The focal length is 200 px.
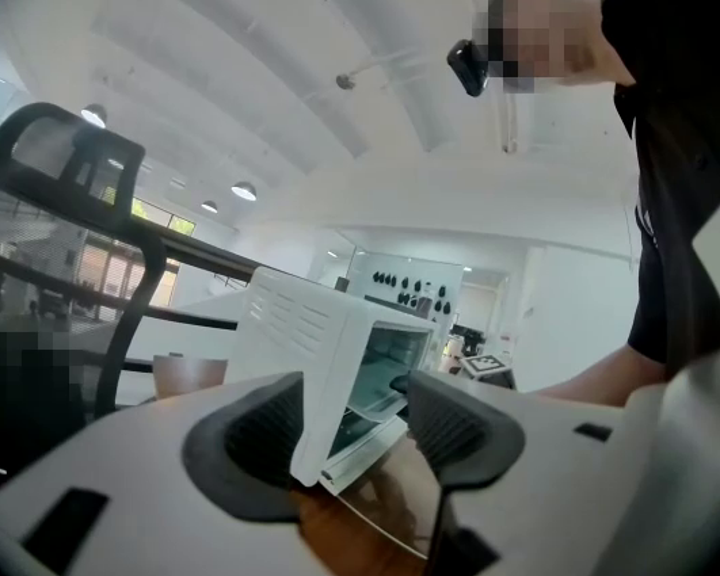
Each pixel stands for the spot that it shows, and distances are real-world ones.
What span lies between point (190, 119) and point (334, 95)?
10.052 ft

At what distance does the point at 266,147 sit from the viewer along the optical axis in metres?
3.411

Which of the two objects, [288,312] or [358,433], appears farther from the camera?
[358,433]

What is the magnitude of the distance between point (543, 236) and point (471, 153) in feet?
5.029

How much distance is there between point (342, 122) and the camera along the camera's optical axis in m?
2.750

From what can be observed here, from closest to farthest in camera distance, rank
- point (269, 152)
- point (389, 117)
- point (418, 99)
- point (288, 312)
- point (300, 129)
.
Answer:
1. point (288, 312)
2. point (418, 99)
3. point (389, 117)
4. point (300, 129)
5. point (269, 152)

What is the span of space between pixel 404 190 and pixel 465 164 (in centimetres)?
95.0

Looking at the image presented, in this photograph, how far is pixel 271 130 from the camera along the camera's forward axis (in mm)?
3012

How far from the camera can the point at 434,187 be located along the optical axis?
8.389ft

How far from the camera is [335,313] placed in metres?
0.228

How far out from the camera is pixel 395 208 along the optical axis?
2831mm

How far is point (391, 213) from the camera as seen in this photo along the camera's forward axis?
9.344 feet

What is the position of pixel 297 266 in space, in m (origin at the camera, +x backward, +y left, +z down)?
(-3.983, 1.258, -0.432)

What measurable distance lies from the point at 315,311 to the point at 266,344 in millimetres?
110

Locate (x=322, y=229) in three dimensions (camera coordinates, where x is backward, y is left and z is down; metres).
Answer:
(-3.843, 0.743, -1.142)

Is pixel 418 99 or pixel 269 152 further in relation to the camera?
pixel 269 152

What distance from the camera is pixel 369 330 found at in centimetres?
21.9

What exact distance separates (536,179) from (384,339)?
2.817 metres

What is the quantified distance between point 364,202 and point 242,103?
2.798 m

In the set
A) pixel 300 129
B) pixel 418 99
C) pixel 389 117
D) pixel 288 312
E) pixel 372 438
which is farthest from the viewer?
pixel 300 129

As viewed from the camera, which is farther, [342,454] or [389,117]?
[389,117]

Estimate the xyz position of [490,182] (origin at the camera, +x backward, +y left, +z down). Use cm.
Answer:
(-214.7, -166.5, -131.7)

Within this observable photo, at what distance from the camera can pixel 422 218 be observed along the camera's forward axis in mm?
2564
